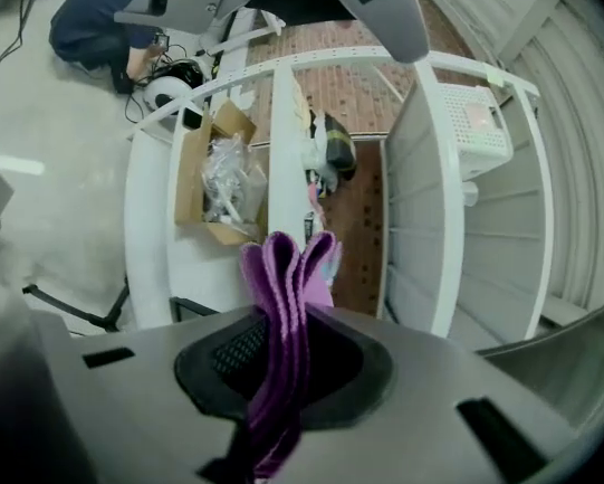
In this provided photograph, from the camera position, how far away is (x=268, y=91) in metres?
1.01

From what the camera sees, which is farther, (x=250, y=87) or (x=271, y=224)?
(x=250, y=87)

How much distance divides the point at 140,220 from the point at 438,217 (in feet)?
4.13

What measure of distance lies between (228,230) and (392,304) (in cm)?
85.5

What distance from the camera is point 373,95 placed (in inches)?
33.72

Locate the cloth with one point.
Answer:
(284, 310)

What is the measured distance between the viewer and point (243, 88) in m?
1.05

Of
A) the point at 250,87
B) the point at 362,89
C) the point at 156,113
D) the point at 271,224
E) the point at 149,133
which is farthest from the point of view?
the point at 250,87

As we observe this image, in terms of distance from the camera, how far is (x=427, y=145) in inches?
15.94

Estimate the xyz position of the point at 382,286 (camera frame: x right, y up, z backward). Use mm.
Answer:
(455, -257, -917)

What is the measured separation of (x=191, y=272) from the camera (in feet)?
1.89

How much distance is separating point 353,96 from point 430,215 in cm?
99.3

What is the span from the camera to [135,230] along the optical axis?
2.131 feet

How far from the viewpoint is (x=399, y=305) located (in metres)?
0.72

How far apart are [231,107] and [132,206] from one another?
72.0 cm

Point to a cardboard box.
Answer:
[211, 181]

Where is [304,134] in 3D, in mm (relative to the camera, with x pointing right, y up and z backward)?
(13, 371, -519)

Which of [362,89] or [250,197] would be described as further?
[362,89]

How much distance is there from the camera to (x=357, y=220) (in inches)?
38.59
